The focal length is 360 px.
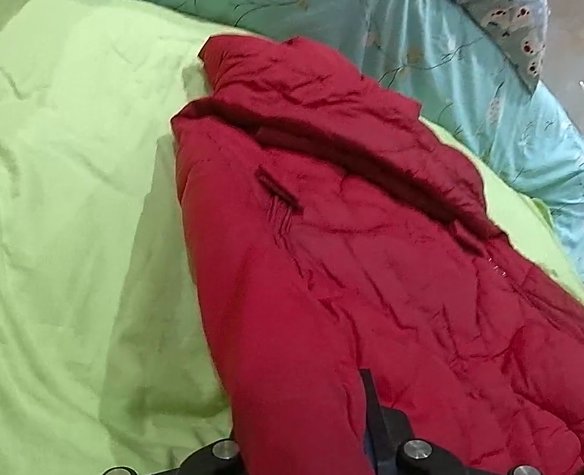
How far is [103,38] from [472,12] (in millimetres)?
745

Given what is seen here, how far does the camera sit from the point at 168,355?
17.4 cm

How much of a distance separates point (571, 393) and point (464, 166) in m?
0.354

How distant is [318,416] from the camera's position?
3.14 inches

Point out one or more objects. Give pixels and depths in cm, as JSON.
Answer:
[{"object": "green sheet", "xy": [15, 254], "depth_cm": 16.4}, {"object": "red puffer jacket", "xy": [373, 276], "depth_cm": 26.7}]

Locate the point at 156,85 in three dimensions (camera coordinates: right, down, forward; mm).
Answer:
(-155, -177, 371)

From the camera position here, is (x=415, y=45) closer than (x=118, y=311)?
No

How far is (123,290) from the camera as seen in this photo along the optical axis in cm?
18.9

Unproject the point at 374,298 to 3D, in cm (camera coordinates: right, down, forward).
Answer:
(5.8, 4.3, 25.3)

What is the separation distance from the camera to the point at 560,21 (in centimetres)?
76.8

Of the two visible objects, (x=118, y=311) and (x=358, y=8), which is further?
(x=358, y=8)

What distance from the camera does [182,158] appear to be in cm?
24.4

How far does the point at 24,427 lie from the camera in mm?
110

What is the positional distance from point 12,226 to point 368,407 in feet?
0.708

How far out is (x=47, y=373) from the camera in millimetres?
135

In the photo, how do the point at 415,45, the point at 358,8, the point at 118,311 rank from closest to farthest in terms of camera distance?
the point at 118,311 → the point at 358,8 → the point at 415,45

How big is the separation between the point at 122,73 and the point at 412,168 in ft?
1.122

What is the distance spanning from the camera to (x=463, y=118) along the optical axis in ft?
2.558
